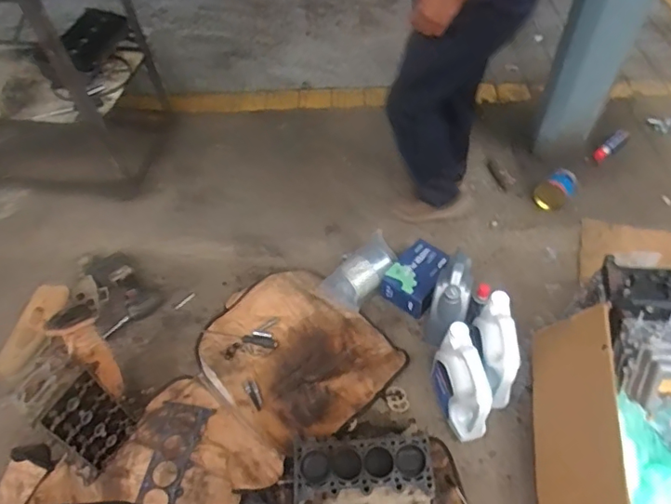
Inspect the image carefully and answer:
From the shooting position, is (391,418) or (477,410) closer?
(477,410)

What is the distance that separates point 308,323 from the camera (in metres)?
1.691

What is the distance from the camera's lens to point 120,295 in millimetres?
1828

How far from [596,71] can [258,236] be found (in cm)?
126.2

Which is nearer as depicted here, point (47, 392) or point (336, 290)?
point (47, 392)

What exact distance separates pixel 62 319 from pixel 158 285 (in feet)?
1.623

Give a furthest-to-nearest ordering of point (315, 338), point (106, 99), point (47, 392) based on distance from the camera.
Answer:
1. point (106, 99)
2. point (315, 338)
3. point (47, 392)

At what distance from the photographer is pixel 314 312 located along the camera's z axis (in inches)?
67.27

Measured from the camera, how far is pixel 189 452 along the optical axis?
1.490 metres

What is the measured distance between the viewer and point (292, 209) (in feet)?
6.165

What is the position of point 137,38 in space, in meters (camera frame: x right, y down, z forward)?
(-0.735, -0.790, 1.928)

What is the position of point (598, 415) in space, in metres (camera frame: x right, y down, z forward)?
(0.620, 0.385, 1.230)

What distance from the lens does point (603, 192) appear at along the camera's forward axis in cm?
194.8

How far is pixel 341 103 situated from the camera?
7.643ft

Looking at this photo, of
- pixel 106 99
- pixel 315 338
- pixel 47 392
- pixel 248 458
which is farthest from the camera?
pixel 106 99

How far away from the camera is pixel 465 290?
148.3 centimetres

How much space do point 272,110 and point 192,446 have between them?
1.483m

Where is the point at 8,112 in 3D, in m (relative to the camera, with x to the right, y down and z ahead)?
(-1.174, -0.503, 1.871)

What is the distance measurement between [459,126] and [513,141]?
1.435ft

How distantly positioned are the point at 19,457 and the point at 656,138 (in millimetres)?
2453

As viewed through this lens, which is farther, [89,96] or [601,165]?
[601,165]

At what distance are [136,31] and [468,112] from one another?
1.235 meters

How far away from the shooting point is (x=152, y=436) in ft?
5.022
